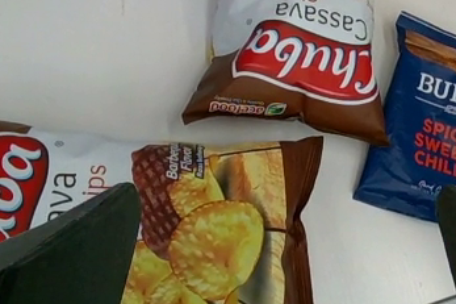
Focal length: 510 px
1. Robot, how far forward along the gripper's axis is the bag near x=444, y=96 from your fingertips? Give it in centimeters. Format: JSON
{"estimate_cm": 26.3}
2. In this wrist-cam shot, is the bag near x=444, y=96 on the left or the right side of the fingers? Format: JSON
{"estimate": "right"}
